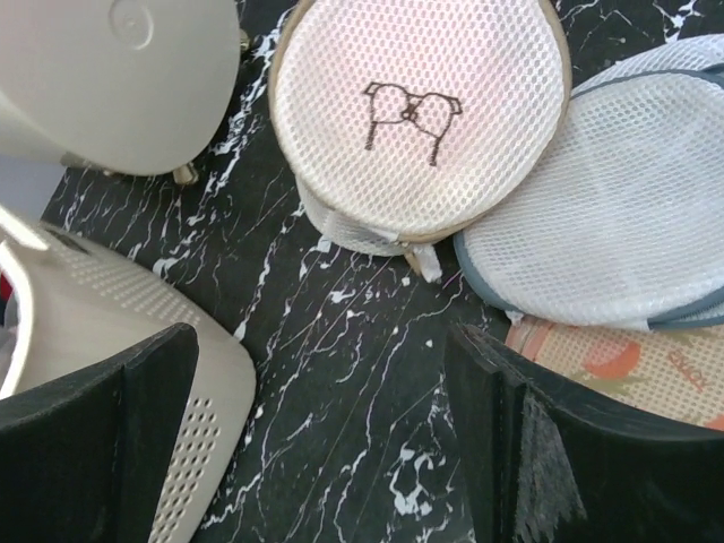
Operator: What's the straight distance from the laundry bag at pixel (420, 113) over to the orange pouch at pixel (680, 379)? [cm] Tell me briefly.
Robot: Around 19.2 centimeters.
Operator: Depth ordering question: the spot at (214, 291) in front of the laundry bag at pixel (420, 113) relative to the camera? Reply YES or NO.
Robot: NO.
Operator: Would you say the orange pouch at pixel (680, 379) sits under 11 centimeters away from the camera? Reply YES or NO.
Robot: NO.
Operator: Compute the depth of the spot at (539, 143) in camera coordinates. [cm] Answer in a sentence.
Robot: I'd say 26.6 centimeters.
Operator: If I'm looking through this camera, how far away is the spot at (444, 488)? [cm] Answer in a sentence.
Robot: The spot at (444, 488) sits about 30.3 centimeters away.
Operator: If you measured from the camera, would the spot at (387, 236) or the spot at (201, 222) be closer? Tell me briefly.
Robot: the spot at (387, 236)
